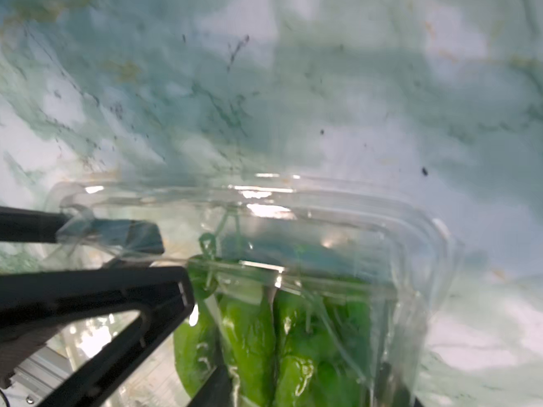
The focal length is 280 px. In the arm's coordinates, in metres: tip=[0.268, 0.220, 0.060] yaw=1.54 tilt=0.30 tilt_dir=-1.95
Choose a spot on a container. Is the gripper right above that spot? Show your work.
Container: pixel (320, 266)
Spot straight below the gripper: (322, 297)
Offset right in the image ≈ -0.001 m
Offset up in the image ≈ 0.018 m
Image right, in the arm's axes = (cos(yaw), sin(yaw)) = (cos(1.54), sin(1.54)) = (0.031, 1.000)
Image up, in the arm's axes = (-sin(yaw), cos(yaw)) = (-1.000, 0.031)
Move = offset right × image right + offset up × image up = -0.001 × (0.031, 1.000) + 0.018 × (-1.000, 0.031) = (-0.018, 0.000) m
New position = tip + move = (0.268, 0.220) + (-0.018, 0.000) = (0.250, 0.220) m
Distance to move = √((-0.018)² + 0.000²) = 0.018 m
Lined up (within 0.02 m)? 0.018 < 0.02, so yes
